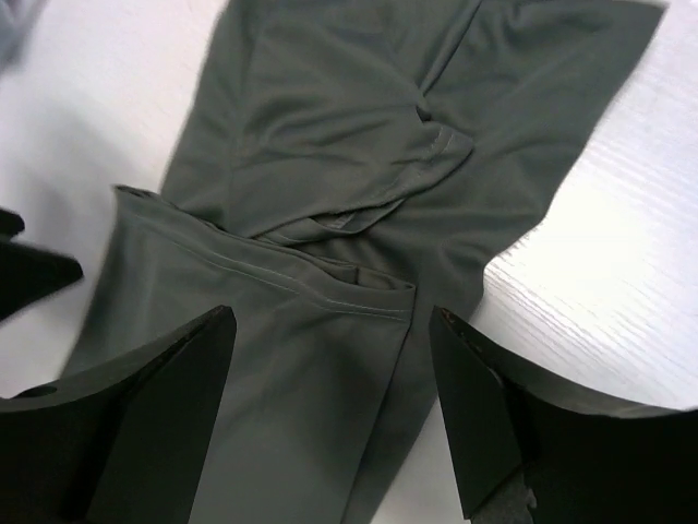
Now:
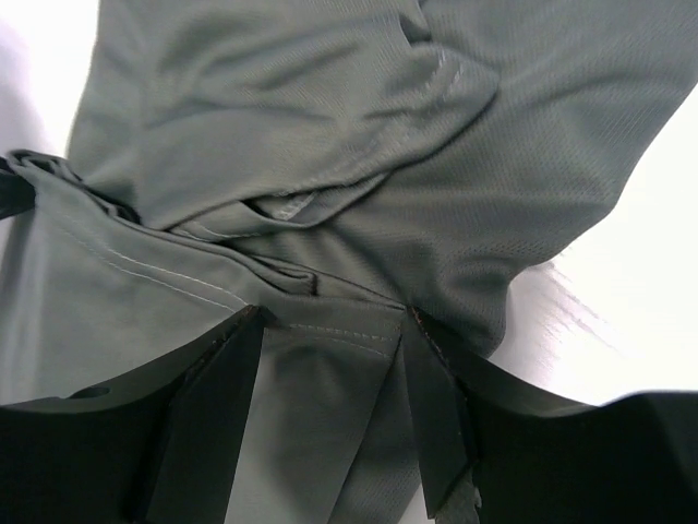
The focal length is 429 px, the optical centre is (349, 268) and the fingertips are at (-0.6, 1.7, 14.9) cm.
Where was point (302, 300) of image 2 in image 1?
[349, 286]
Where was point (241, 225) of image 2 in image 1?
[308, 233]
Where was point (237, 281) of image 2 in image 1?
[303, 272]
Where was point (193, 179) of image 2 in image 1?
[272, 205]
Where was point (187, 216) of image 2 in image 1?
[269, 228]
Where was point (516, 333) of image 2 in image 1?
[488, 300]
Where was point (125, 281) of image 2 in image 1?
[221, 274]
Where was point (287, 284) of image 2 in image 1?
[337, 273]
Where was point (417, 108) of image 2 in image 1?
[425, 159]
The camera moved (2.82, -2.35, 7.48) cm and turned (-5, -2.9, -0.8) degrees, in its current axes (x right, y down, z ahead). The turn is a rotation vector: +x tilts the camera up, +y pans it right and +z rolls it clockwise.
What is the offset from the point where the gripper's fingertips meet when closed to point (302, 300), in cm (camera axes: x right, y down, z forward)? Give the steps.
Same point in image 1: (349, 286)
Lens distortion: small
Without the rotation = (349, 286) rotated by (5, 2.9, 0.8) degrees = (371, 249)
Disparity in x = 371 - 302 = 69 px
Pixels from centre = 371 - 349 = 22 px
Depth = (focal length · move right - pixels from centre · move ahead) / disparity = (429 · 2.82 - 22 · 7.48) / 69 = (1209.78 - 164.56) / 69 = 1045.22 / 69 = 15.1 cm
Right of the camera = (x - centre x) · depth / focal length = (302 - 349) · 15.1 / 429 = -1.7 cm
Down from the camera = (y - centre y) · depth / focal length = (300 - 268) · 15.1 / 429 = 1.1 cm
Offset = (right, down, depth) - fingertips = (-1.7, 1.1, 15.1) - (-0.6, 1.7, 14.9) = (-1.1, -0.6, 0.2) cm
Would closing now pinch that exact spot? yes
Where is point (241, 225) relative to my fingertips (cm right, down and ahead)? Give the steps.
Same point in image 1: (308, 233)
Lens distortion: small
Without the rotation = (308, 233) rotated by (5, 2.9, 0.8) degrees = (330, 195)
Disparity in x = 330 - 241 = 89 px
Pixels from centre = 330 - 349 = -19 px
Depth = (focal length · move right - pixels from centre · move ahead) / disparity = (429 · 2.82 - (-19) · 7.48) / 89 = (1209.78 - (-142.12)) / 89 = 1351.9 / 89 = 15.2 cm
Right of the camera = (x - centre x) · depth / focal length = (241 - 349) · 15.2 / 429 = -3.8 cm
Down from the camera = (y - centre y) · depth / focal length = (225 - 268) · 15.2 / 429 = -1.5 cm
Offset = (right, down, depth) - fingertips = (-3.8, -1.5, 15.2) - (-0.6, 1.7, 14.9) = (-3.2, -3.2, 0.3) cm
Would closing now pinch that exact spot? no
